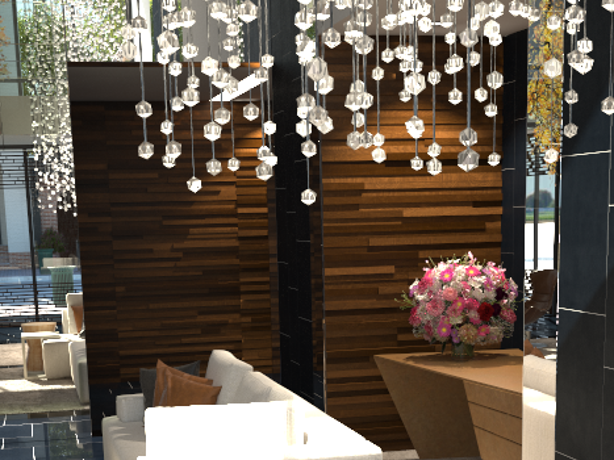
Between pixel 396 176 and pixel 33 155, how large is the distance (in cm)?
273

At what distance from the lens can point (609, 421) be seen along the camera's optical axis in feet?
13.0

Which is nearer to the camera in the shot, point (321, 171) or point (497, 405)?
point (497, 405)

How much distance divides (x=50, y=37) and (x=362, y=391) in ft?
10.2

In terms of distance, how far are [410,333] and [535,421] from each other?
337 centimetres

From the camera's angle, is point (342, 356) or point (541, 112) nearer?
point (541, 112)

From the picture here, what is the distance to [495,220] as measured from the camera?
8.04 m

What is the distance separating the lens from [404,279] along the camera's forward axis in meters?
7.88

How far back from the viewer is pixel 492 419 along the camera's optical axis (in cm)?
608

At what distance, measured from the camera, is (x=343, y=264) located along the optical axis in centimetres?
778

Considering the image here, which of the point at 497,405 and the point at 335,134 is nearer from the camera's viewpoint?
the point at 497,405

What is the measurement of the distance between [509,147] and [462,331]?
5.23 feet

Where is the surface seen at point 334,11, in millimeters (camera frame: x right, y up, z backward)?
(168, 1296, -7302)

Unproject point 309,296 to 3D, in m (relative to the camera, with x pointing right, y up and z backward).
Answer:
(0.02, -0.47, -8.10)

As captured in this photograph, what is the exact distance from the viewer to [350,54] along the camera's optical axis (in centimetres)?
777

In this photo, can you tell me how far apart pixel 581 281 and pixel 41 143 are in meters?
5.41

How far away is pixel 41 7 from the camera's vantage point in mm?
7737

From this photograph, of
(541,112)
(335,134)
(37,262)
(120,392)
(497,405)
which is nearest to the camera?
(541,112)

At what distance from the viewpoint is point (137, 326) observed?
11704 mm

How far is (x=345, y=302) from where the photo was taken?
7.76 metres

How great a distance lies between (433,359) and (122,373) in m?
5.30

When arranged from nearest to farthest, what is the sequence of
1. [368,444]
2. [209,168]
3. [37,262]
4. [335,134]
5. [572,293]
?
[209,168], [572,293], [368,444], [335,134], [37,262]

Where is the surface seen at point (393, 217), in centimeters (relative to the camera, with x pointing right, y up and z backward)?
(59, 7, -786)
